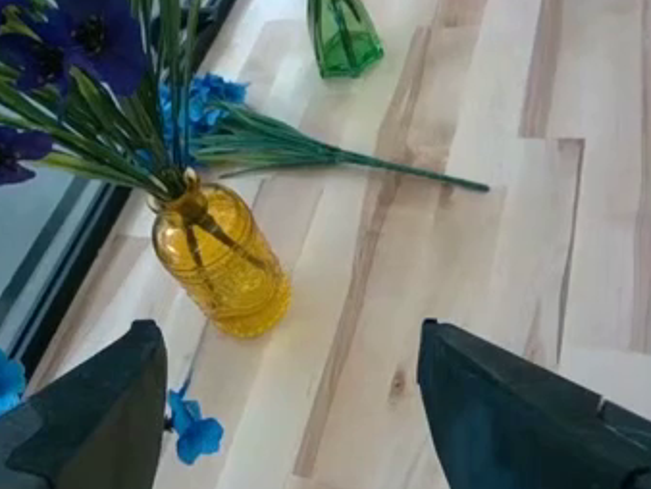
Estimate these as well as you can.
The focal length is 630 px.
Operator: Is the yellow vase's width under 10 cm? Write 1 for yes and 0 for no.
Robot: 1
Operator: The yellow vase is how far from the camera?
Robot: Estimated at 38 cm.
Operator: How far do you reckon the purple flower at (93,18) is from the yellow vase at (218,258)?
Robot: Close to 21 cm.
